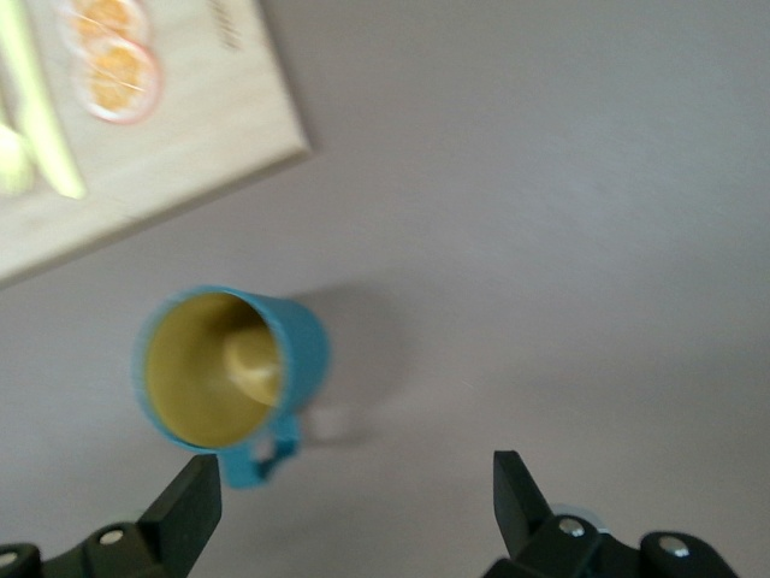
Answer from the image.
Calculate the tool-frame translation, excluding approach, that aligns the gripper with the handle at column 244, row 472. (in centimeters)
6.5 cm left; 4.6 cm down
is it lined up with the cup at column 231, row 360 within 4.1 cm or not
Answer yes or no.
no
Is the handle at column 244, row 472 beyond where the jaws end up after a 4.7 cm advance along their pointing direction? Answer yes or no.
yes
Along the line the hand is pointing, how far ahead of the fingertips does the cup at column 231, row 360 lie (centimeters)?
14.9 cm
